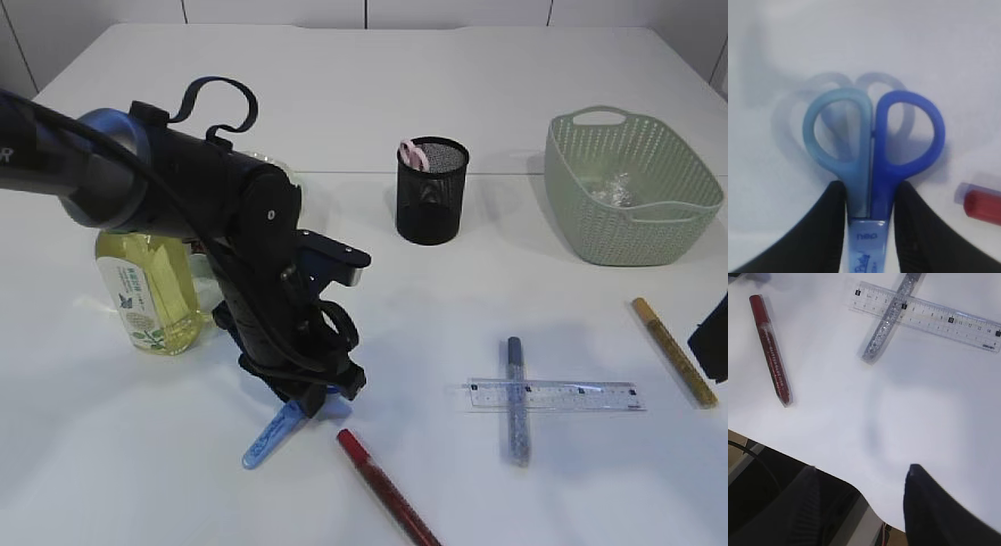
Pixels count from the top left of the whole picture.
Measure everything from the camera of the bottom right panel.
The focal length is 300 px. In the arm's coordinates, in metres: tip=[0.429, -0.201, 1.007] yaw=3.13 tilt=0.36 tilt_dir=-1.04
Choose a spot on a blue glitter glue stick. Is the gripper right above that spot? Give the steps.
Blue glitter glue stick: at (889, 320)
Going straight down, the gripper lands at: (893, 409)
Offset right in the image ≈ -0.005 m
Offset up in the image ≈ 0.095 m
Image right, in the arm's axes = (cos(yaw), sin(yaw)) = (cos(3.13), sin(3.13)) = (-1.000, 0.012)
Image up, in the arm's axes = (-sin(yaw), cos(yaw)) = (-0.012, -1.000)
Move = offset right * image right + offset up * image up = -0.005 * (-1.000, 0.012) + 0.095 * (-0.012, -1.000) = (0.004, -0.095) m
Goal = tip + move = (0.429, -0.201) + (0.004, -0.095) = (0.433, -0.296) m
Distance to move = sqrt(0.004^2 + (-0.095)^2) = 0.095 m
Lined up (within 0.02 m)? 0.095 >= 0.02, so no
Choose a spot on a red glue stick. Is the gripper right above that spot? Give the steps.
Red glue stick: at (769, 351)
Going straight down, the gripper lands at: (893, 409)
Offset right in the image ≈ -0.140 m
Offset up in the image ≈ 0.064 m
Image right, in the arm's axes = (cos(yaw), sin(yaw)) = (cos(3.13), sin(3.13)) = (-1.000, 0.012)
Image up, in the arm's axes = (-sin(yaw), cos(yaw)) = (-0.012, -1.000)
Move = offset right * image right + offset up * image up = -0.140 * (-1.000, 0.012) + 0.064 * (-0.012, -1.000) = (0.139, -0.066) m
Goal = tip + move = (0.429, -0.201) + (0.139, -0.066) = (0.568, -0.267) m
Distance to move = sqrt(0.139^2 + (-0.066)^2) = 0.154 m
Lined up (within 0.02 m)? 0.154 >= 0.02, so no
